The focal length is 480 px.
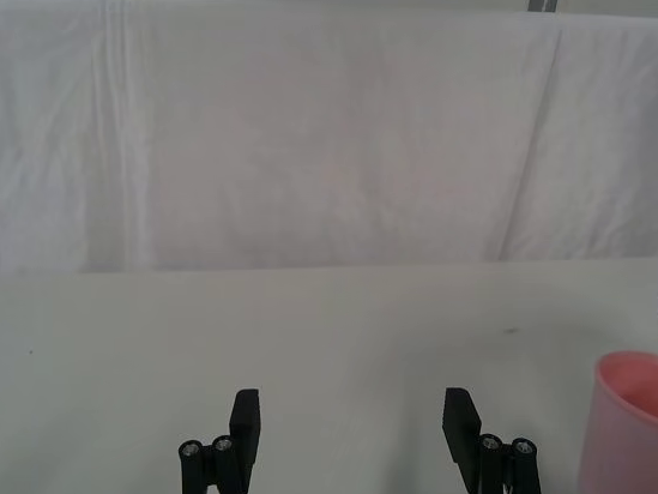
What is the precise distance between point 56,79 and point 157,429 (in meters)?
0.386

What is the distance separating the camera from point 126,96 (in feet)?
1.687

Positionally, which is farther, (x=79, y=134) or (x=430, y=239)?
(x=430, y=239)

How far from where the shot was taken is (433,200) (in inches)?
24.47

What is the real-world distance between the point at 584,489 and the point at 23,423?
38.4 centimetres

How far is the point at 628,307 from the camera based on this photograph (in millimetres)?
523

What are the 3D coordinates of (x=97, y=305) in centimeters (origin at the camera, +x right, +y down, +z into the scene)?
(-24.0, 6.0, 49.0)

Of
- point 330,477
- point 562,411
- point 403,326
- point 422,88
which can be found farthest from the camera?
point 422,88

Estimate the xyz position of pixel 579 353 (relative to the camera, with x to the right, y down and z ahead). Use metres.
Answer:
(0.233, 0.099, 0.443)

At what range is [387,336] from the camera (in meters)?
0.454

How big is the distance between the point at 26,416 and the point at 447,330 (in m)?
0.363

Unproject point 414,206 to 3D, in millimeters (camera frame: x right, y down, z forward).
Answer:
(111, -52, 621)

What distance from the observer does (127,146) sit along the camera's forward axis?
0.540m

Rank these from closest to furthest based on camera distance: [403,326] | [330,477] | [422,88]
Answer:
[330,477]
[403,326]
[422,88]

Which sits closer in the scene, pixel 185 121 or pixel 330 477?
pixel 330 477

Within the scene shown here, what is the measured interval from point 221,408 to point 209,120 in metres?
0.322

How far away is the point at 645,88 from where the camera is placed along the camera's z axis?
59.1 cm

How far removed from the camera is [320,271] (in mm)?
577

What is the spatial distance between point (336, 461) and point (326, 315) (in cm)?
18.1

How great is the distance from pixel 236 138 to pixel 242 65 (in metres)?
0.082

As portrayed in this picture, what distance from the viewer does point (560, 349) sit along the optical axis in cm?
44.6

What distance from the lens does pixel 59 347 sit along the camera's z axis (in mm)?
424

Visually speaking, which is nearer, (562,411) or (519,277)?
(562,411)
